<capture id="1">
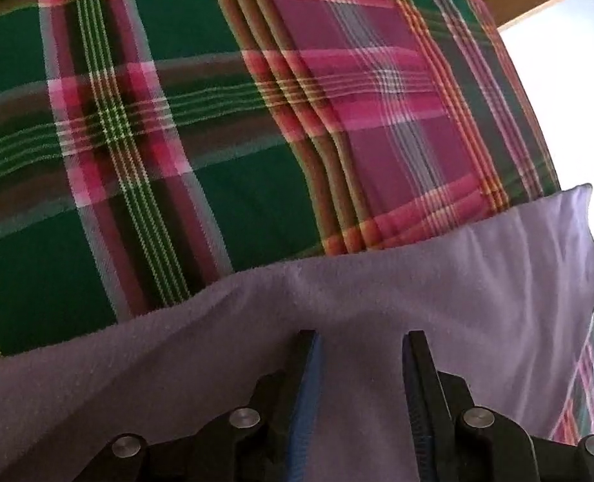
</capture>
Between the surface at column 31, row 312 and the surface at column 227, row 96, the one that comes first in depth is the surface at column 31, row 312.
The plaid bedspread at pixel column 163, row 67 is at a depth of 13.1 cm.
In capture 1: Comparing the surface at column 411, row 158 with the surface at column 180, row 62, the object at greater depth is the surface at column 411, row 158.
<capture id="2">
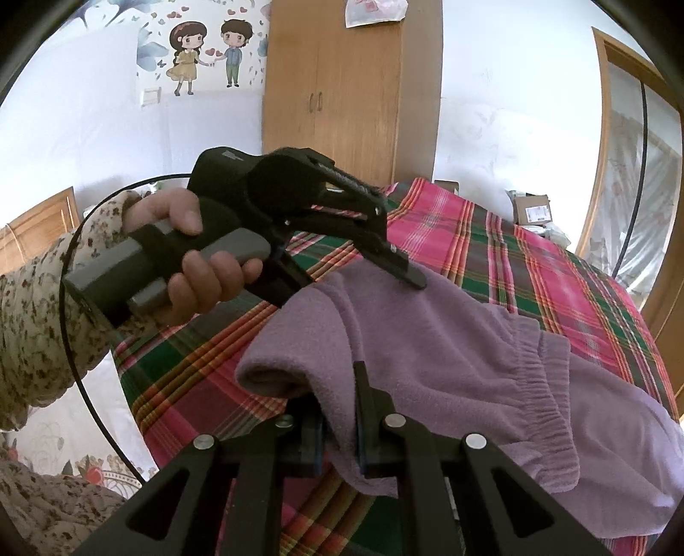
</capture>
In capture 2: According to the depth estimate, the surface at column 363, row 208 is 15.5 cm from the camera.
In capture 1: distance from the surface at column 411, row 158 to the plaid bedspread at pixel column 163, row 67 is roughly 13.0 cm
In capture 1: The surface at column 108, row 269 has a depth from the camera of 10.7 cm.
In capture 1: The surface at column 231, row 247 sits 13.0 cm from the camera.
